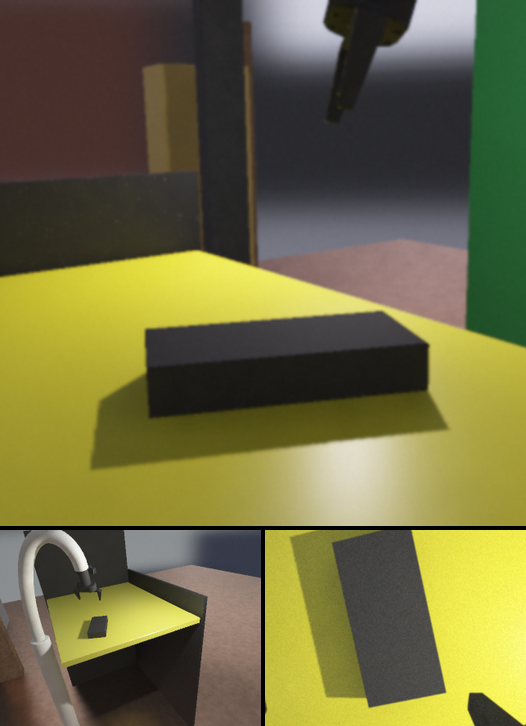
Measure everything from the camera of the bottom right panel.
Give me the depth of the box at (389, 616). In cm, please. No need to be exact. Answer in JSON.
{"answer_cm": 25}
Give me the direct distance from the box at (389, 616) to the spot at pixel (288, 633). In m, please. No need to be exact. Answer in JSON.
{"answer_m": 0.13}
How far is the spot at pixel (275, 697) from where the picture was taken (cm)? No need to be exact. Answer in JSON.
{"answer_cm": 30}
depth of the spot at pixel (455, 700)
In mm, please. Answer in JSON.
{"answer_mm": 287}
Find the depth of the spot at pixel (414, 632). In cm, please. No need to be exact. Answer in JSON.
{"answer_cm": 25}
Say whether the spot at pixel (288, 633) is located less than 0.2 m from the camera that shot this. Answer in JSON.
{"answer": false}
